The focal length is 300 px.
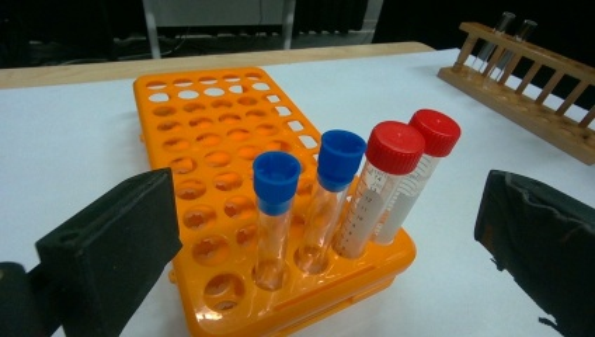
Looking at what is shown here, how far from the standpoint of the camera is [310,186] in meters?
0.196

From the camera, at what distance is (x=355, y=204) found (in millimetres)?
136

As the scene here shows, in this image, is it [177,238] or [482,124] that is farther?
[482,124]

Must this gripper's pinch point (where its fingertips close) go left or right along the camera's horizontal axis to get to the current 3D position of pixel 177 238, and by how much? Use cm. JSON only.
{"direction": "left", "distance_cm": 4.5}

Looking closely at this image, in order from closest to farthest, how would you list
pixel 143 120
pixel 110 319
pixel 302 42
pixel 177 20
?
1. pixel 110 319
2. pixel 143 120
3. pixel 177 20
4. pixel 302 42

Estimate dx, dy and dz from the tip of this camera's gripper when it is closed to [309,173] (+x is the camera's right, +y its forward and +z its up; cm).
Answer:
(-0.2, 9.1, 0.3)

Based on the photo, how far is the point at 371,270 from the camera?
15.5cm

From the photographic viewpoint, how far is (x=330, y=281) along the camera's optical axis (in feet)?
0.476

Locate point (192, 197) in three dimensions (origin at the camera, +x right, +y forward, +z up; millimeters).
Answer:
(-61, 178, -17)

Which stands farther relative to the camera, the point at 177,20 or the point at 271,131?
the point at 177,20

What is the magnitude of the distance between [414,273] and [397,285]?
0.019 metres

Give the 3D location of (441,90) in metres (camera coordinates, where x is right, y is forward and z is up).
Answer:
(0.221, 0.462, 0.119)

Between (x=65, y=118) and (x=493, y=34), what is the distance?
52.7 cm

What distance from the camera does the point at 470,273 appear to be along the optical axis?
0.219 metres

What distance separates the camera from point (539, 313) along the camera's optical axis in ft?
0.668

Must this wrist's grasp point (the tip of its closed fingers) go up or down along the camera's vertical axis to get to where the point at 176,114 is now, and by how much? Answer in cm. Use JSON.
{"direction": "up", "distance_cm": 4.8}

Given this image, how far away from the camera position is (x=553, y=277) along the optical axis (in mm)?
64

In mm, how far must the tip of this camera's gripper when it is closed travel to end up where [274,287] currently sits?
58

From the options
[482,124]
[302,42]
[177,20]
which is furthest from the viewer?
[302,42]

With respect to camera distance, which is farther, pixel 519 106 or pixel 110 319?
pixel 519 106

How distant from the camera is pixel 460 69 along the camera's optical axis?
49.2 cm

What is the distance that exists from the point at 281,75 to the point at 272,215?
343 mm

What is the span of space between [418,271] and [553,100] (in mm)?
463

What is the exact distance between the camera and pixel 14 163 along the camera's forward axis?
0.774 feet

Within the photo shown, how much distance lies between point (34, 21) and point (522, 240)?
2.074m

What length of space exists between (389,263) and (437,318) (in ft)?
0.221

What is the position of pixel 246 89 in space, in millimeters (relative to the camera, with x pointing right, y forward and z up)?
(-46, 281, 73)
